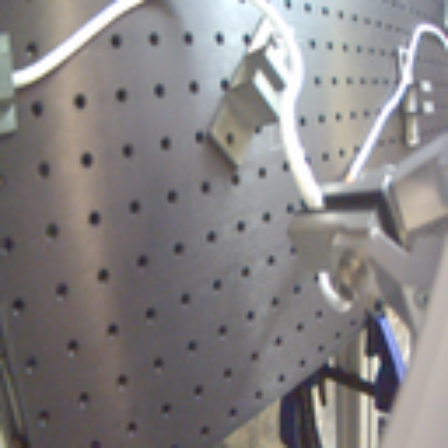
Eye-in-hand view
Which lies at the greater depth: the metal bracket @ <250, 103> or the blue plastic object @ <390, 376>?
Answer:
the blue plastic object
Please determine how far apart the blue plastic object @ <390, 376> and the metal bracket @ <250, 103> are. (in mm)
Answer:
249 mm
